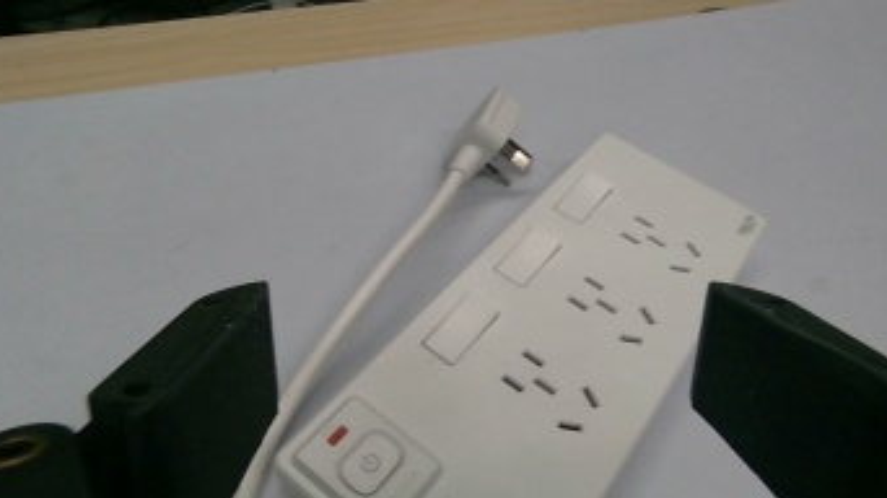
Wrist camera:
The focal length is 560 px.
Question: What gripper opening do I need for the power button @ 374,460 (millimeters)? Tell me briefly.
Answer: The power button @ 374,460: about 13 mm.

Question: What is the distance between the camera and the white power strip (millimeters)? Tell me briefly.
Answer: Close to 172 mm.

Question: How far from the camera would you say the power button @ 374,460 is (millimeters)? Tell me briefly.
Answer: 168 mm from the camera.

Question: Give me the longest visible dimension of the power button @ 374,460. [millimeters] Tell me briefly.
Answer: Best guess, 19 mm.

